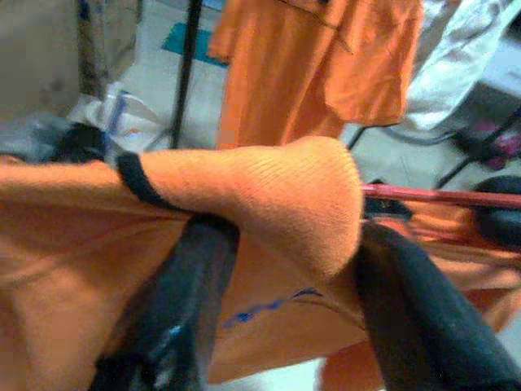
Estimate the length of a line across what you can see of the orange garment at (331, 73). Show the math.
Actual size ≈ 40.6 cm
Opposite edges: (228, 73), (410, 73)
Size in pixels = 410 - 228 = 182 px
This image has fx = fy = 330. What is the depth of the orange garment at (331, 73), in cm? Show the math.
Distance = focal length * actual size / size in pixels = 330 * 40.6 / 182 = 73.6 cm
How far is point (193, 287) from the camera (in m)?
0.063
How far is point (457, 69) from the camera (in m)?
0.844
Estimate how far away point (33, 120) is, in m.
0.903
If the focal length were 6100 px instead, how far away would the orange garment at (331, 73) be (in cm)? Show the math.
Distance = focal length * actual size / size in pixels = 6100 * 40.6 / 182 = 1360.8 cm
